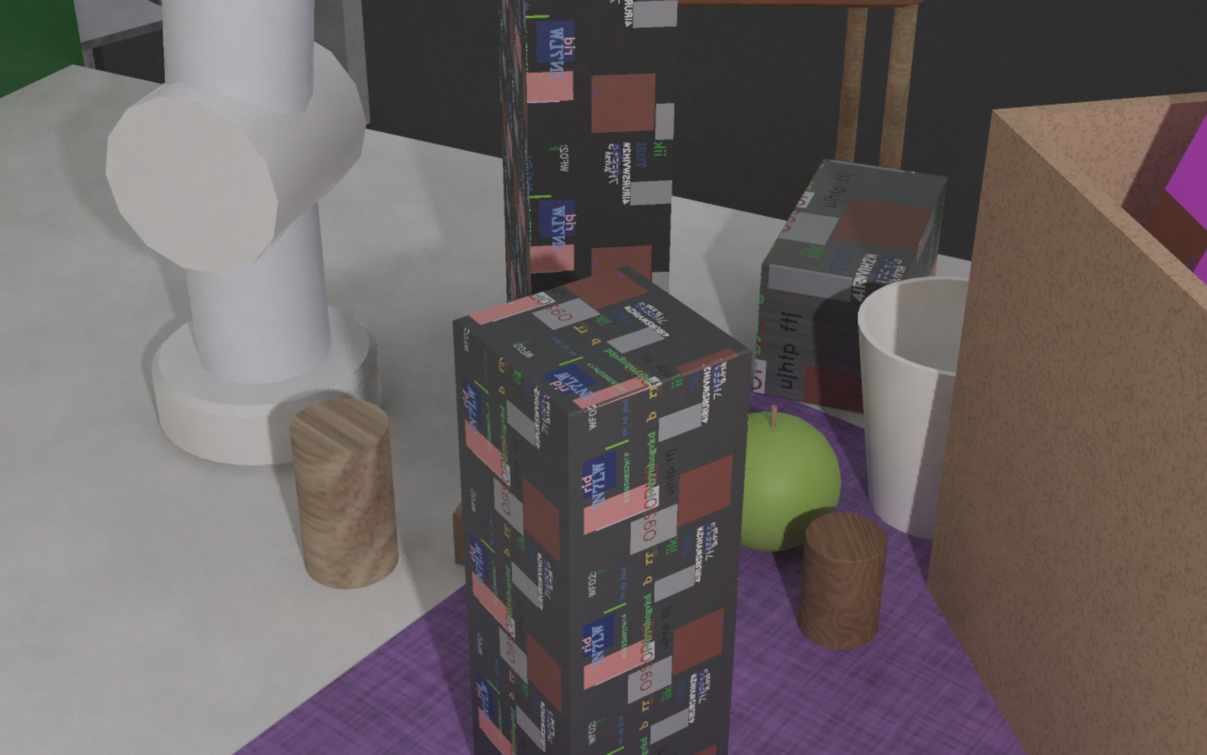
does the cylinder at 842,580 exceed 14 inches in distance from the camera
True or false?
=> True
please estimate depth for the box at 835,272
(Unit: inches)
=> 31.3
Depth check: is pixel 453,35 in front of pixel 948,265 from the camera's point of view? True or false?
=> False
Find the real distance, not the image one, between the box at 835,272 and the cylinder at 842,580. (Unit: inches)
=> 7.5
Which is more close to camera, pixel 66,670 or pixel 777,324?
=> pixel 66,670
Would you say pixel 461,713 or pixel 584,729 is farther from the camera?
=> pixel 461,713
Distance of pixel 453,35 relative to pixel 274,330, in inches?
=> 97.3
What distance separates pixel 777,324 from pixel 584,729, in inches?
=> 12.8
